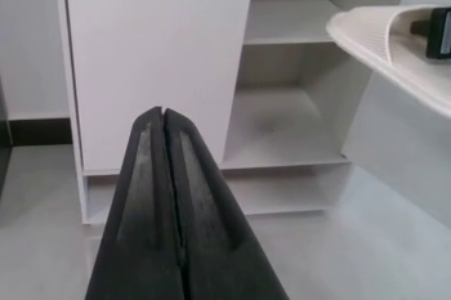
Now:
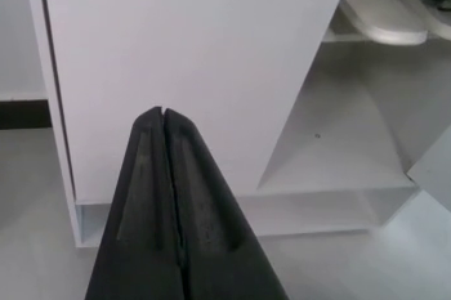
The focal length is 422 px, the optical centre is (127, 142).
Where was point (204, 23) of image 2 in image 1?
[167, 21]
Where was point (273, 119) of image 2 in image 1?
[224, 96]
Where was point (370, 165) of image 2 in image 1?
[311, 147]
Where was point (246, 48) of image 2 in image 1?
[197, 39]
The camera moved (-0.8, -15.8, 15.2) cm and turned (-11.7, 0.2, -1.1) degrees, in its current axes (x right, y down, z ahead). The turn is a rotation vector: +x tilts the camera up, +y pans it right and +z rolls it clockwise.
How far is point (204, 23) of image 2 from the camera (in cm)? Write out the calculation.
Match in image 1: (167, 21)
Lens distortion: small
With the camera's turn undone = (167, 21) rotated by (11.7, -0.2, 1.1) degrees = (172, -79)
Disparity in y = -79 - 23 = -102 px
Pixels from centre = -79 - 142 = -221 px
Depth = (focal length * move down - pixels from centre * move ahead) / disparity = (422 * (-15.8) - (-221) * 15.2) / (-102) = (-6667.6 - (-3359.2)) / (-102) = -3308.4 / (-102) = 32.4 cm
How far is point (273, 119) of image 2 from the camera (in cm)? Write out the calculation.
Match in image 1: (224, 96)
Lens distortion: small
With the camera's turn undone = (224, 96) rotated by (11.7, -0.2, 1.1) degrees = (228, 8)
Disparity in y = 8 - 119 = -111 px
Pixels from centre = 8 - 142 = -134 px
Depth = (focal length * move down - pixels from centre * move ahead) / disparity = (422 * (-15.8) - (-134) * 15.2) / (-111) = (-6667.6 - (-2036.8)) / (-111) = -4630.8 / (-111) = 41.7 cm
